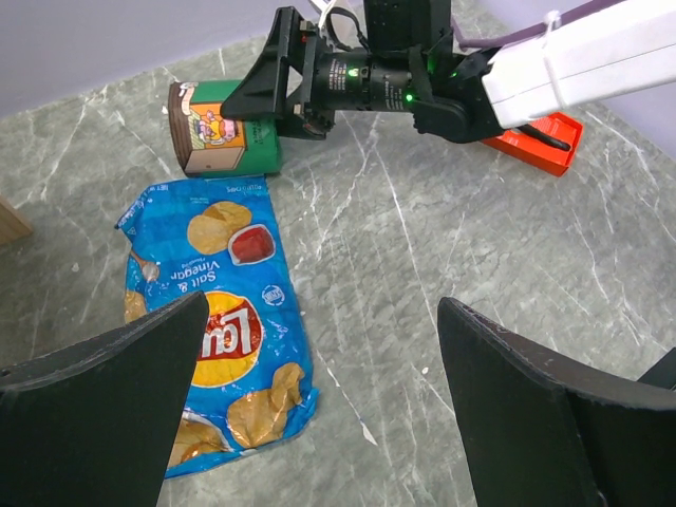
Q1. how far is the dark green paper towel roll from the camera along each axis (x right, y forward, z up)? give three numbers in centimeters.
A1. (-11.8, 44.1, 13.6)

